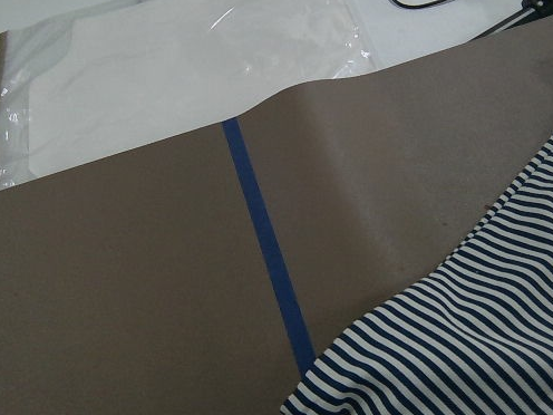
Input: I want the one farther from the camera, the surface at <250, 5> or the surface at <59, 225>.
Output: The surface at <250, 5> is farther.
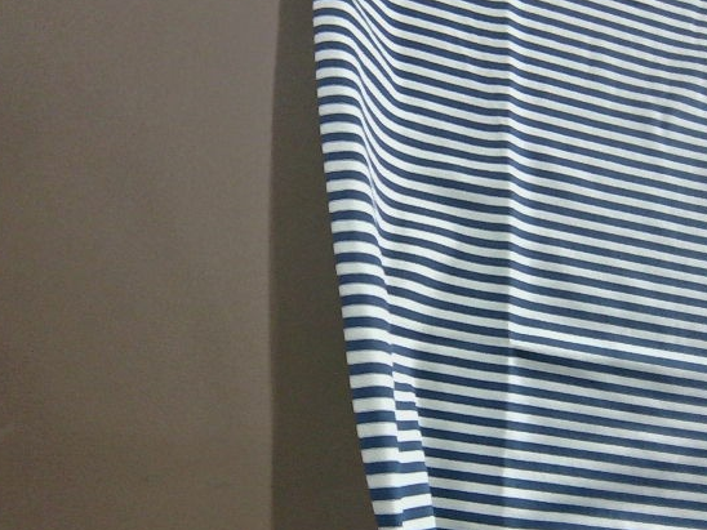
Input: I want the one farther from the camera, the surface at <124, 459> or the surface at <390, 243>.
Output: The surface at <390, 243> is farther.
